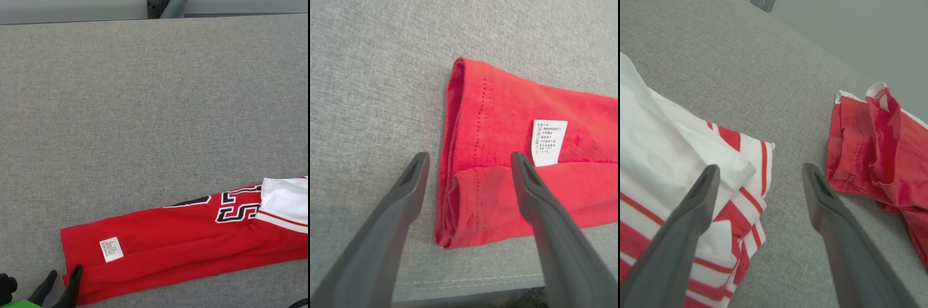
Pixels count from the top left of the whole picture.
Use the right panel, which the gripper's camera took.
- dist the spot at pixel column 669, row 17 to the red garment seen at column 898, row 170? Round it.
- 28 cm
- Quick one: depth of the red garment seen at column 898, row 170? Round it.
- 18 cm
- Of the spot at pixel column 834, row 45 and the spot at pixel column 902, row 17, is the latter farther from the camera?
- No
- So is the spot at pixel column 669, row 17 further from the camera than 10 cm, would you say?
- Yes
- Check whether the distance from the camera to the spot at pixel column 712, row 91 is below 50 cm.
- Yes
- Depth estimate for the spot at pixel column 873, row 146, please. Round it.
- 19 cm
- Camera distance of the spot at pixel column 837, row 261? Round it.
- 7 cm
